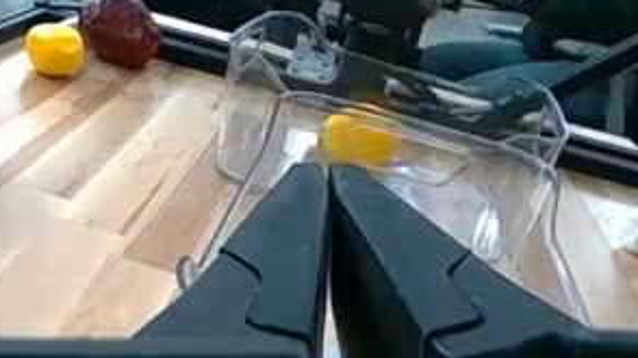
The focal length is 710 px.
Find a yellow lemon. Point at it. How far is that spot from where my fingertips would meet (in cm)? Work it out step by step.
Where the fingertips would meet: pixel (332, 200), depth ≈ 11.0 cm
Yellow lemon: pixel (53, 40), depth ≈ 64.8 cm
Ahead = object depth - fingertip depth = 64.8 - 11.0 = 53.8 cm
Right of the fingertips ≈ -20.7 cm
Down from the fingertips ≈ -5.4 cm
Distance = sqrt(ahead^2 + right^2 + down^2) = sqrt(53.8^2 + (-20.7)^2 + (-5.4)^2) = 57.9 cm
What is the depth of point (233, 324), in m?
0.061
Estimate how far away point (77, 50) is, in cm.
66.0
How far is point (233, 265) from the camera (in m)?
0.072
